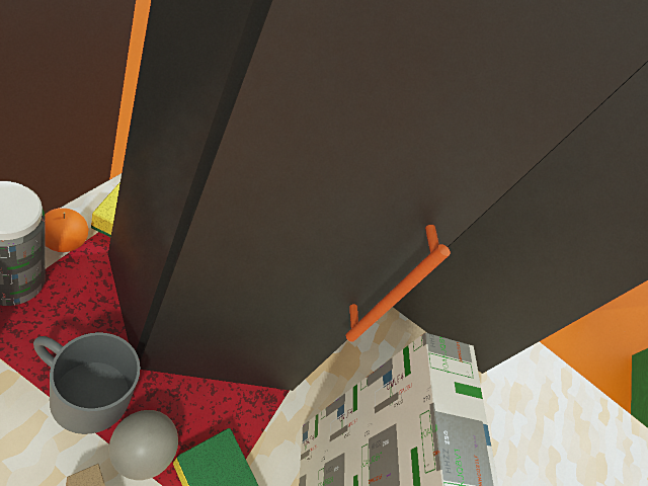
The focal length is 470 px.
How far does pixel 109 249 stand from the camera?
25.88 inches

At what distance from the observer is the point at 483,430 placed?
1.321 ft

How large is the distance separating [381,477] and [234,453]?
0.205 m

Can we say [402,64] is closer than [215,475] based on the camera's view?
Yes

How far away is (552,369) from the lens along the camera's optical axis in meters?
0.935

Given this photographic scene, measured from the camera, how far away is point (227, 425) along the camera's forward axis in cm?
60.7

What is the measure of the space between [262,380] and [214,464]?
12.3cm

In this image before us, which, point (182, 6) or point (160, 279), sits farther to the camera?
point (160, 279)

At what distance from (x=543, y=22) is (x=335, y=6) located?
11.3 cm

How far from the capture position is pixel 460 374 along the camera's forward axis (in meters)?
0.428

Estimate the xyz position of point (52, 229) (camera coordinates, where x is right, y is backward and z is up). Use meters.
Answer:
(-0.348, -0.606, 0.018)

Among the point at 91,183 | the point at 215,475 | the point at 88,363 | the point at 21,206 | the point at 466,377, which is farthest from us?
the point at 91,183

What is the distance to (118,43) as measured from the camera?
104.2 centimetres

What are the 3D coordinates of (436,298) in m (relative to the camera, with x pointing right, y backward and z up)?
(0.187, -0.785, -0.092)

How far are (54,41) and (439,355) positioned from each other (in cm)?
90.6

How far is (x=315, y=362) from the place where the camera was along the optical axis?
0.596 metres

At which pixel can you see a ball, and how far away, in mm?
(143, 444), 491 mm

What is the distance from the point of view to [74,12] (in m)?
0.886

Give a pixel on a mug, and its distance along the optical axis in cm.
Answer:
(89, 380), 56.5 cm
